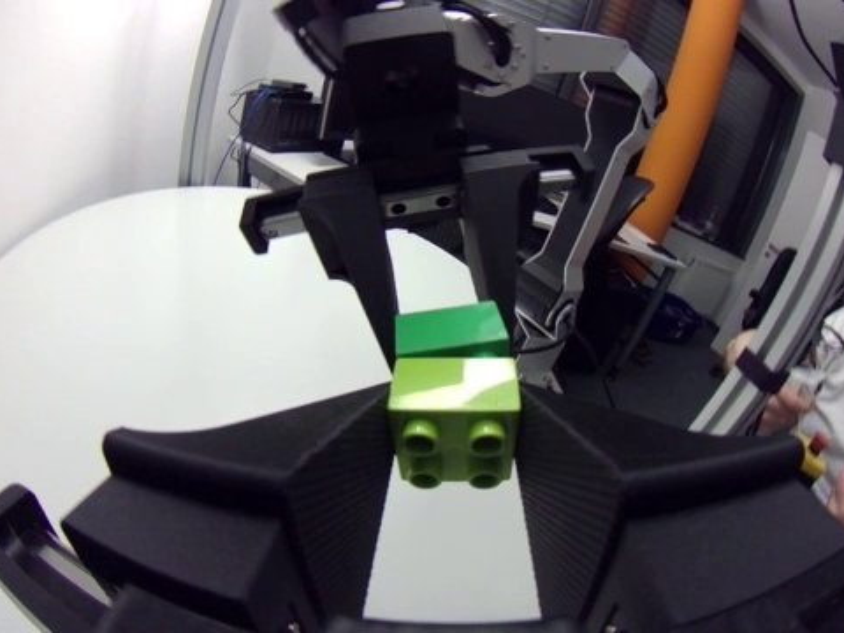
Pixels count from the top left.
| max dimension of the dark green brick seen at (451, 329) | 1.2 inches. |
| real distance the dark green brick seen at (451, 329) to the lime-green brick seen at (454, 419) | 1.0 inches. |
